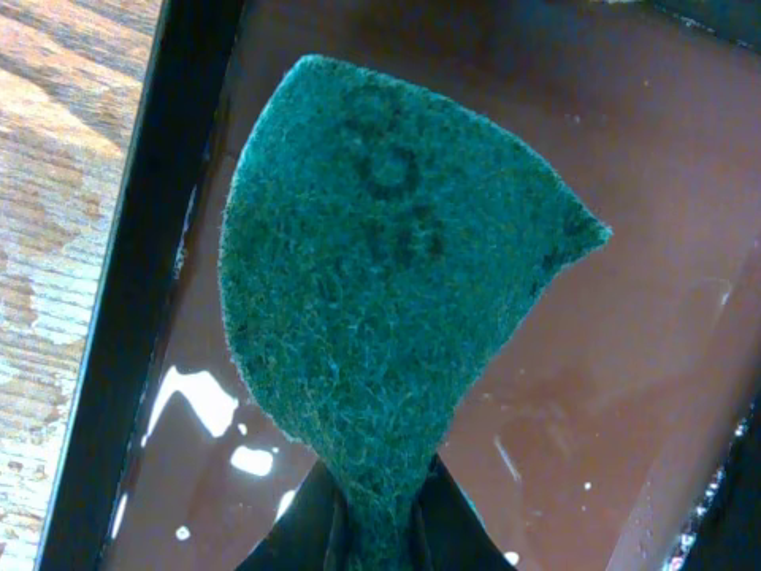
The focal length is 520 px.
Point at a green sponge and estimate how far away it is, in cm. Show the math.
Location: (408, 224)
Endpoints: (282, 427), (473, 112)
Size in pixels = √((473 − 282)² + (427 − 112)²) = 368 px
Physical size ≈ 5.5 cm
Distance from the camera = focal length × physical size ÷ size in pixels = 520 × 5.5 ÷ 368 = 7.8 cm
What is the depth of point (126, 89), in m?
0.133
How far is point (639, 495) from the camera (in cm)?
16.1
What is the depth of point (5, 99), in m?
0.131
